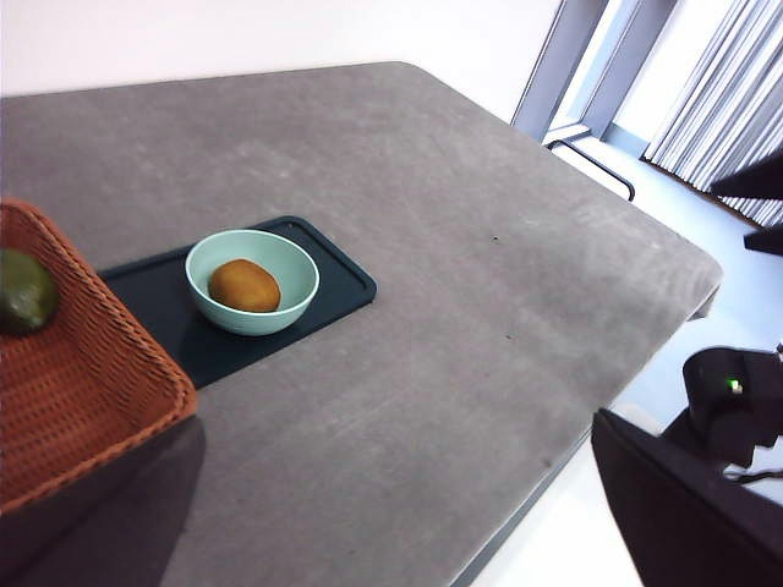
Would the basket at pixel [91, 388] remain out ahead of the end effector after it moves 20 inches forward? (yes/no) no
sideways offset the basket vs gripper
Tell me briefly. Looks like 10 inches to the left.
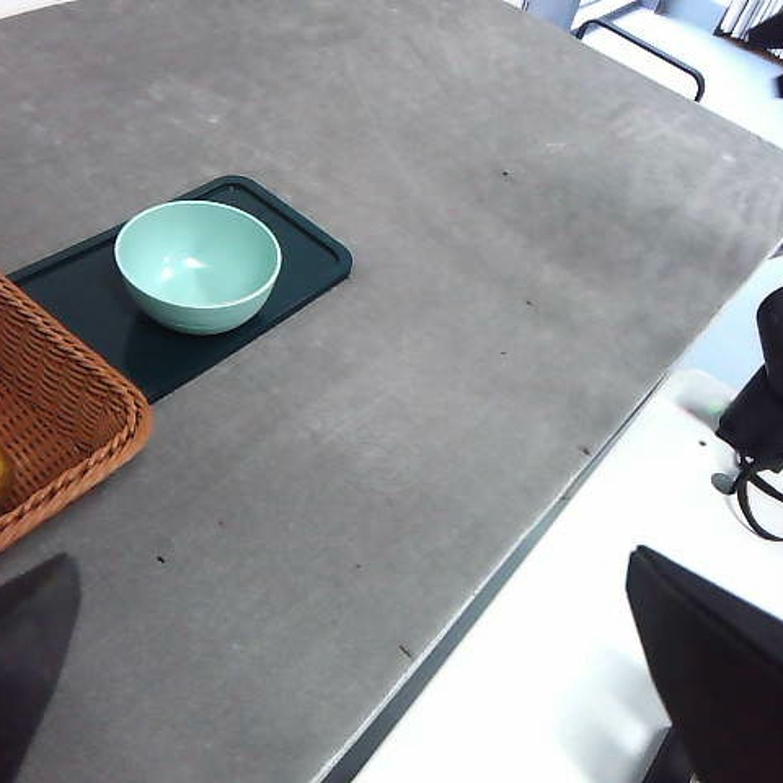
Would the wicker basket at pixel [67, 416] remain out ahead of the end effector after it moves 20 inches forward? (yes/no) no
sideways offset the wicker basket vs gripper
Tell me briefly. Looks like 7 inches to the left.
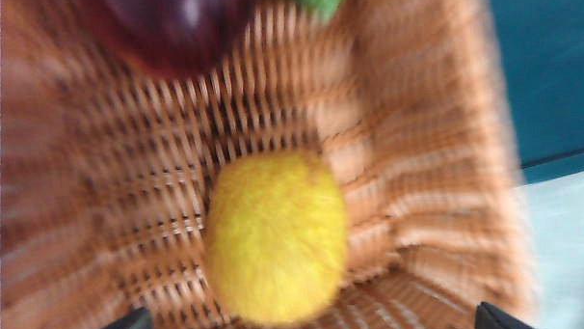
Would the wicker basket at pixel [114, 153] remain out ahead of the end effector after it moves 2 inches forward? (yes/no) yes
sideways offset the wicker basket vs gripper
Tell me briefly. Looks like 3 inches to the left.
